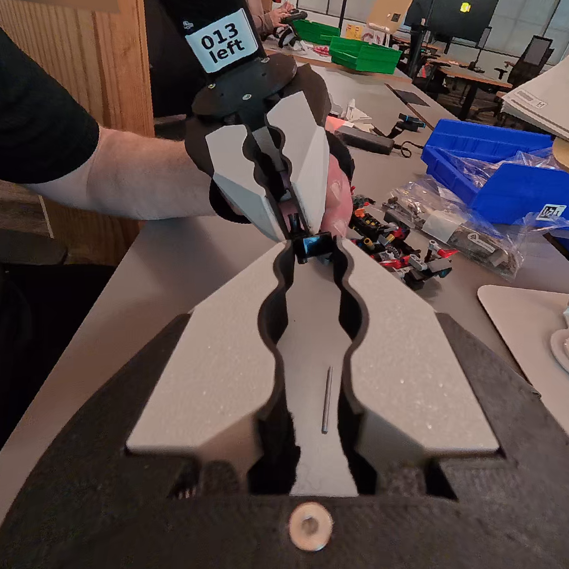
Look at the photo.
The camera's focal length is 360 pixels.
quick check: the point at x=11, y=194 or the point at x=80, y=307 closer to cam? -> point at x=80, y=307
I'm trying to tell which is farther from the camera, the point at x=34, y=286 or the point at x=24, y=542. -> point at x=34, y=286
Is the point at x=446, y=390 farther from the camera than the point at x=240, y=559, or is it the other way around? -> point at x=446, y=390
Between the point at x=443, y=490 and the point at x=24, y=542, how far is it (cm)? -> 6.3
